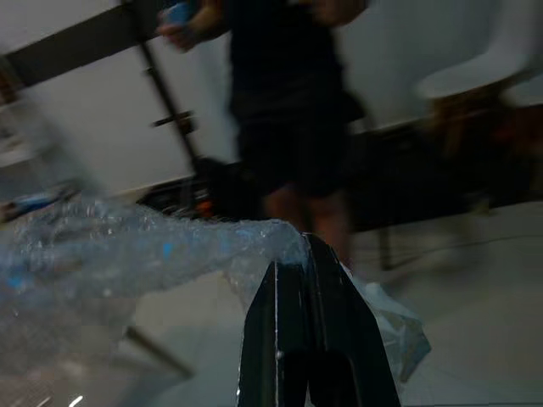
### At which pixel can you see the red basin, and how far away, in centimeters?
red basin not visible

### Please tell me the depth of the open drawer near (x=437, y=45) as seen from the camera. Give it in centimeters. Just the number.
not in frame

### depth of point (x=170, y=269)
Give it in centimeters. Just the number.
11.8

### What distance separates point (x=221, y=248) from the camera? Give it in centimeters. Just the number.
11.4

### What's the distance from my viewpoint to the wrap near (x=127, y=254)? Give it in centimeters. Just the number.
12.5

